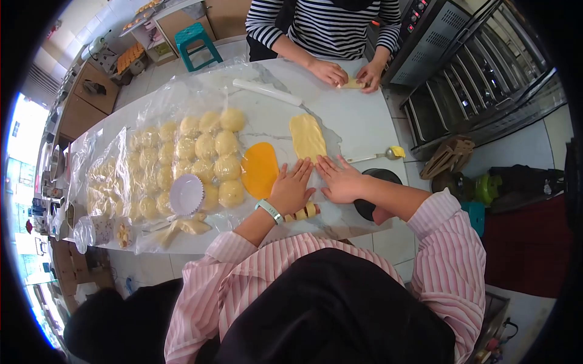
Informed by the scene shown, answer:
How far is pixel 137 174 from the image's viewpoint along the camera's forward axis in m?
0.434

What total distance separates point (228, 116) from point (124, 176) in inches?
15.78

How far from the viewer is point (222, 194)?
1.422 feet

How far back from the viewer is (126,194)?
0.421 m

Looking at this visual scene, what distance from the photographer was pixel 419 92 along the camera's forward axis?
104.4 cm

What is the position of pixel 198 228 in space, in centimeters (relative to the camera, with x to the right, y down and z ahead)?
(-25.4, 11.7, 46.0)

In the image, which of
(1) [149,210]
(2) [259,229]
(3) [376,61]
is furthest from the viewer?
(3) [376,61]

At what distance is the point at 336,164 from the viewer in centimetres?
46.1

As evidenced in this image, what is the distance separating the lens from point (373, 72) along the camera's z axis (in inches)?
18.13

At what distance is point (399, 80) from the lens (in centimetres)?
118.9

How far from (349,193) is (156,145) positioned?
0.537 metres

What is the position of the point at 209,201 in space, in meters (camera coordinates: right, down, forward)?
(-0.210, 0.039, 0.444)

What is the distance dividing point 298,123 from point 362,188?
26.0 cm

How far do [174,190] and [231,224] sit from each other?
0.176 meters

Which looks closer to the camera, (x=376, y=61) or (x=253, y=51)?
(x=376, y=61)

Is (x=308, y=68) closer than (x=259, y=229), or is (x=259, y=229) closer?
(x=259, y=229)

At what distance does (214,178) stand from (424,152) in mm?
1424

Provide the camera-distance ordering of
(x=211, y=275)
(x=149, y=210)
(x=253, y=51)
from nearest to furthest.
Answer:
(x=211, y=275), (x=149, y=210), (x=253, y=51)

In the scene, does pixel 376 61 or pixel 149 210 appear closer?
pixel 149 210

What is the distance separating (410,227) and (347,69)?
526mm

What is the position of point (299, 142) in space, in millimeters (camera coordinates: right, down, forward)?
(21, -115, 489)

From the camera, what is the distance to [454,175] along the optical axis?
1.086 meters

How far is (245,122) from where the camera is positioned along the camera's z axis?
1.650 ft
